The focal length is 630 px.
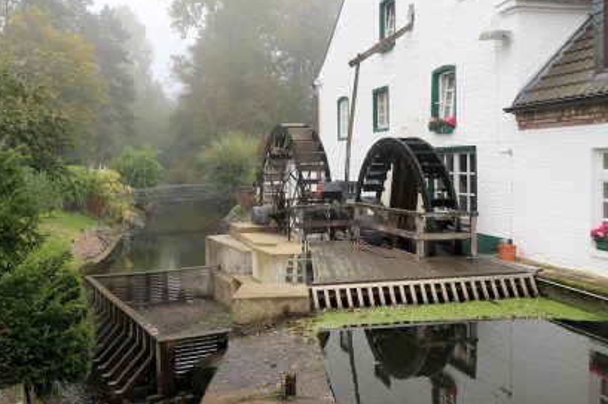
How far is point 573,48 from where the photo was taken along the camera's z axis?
10743 millimetres

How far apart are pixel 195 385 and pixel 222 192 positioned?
90.1 ft

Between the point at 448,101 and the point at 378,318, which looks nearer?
the point at 378,318

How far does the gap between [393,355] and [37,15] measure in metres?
34.9

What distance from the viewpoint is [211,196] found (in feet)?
119

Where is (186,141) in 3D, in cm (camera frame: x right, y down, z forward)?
(-859, -440, 4555)

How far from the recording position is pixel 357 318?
28.8ft

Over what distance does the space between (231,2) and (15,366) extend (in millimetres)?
43721

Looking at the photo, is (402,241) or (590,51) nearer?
(590,51)

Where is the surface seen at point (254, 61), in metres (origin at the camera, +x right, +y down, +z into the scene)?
(-3.57, -10.17, 45.35)

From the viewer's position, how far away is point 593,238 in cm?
964

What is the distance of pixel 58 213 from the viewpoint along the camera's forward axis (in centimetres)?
2508

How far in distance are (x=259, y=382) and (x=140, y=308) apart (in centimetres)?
722

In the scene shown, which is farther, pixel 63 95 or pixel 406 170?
pixel 63 95

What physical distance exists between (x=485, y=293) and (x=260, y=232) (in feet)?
23.5

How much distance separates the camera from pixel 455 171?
13.3m

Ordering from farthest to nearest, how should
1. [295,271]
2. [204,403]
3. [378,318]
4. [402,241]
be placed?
[402,241], [295,271], [378,318], [204,403]

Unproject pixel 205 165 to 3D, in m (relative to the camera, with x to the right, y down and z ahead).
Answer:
(-5.92, -2.19, 37.65)

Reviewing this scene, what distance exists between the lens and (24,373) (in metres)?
5.51

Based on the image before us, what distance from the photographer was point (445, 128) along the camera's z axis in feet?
43.3

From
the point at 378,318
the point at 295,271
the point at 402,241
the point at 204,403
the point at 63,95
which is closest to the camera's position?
the point at 204,403

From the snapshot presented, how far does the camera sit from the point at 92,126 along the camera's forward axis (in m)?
42.0

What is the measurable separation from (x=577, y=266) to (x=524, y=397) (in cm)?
458
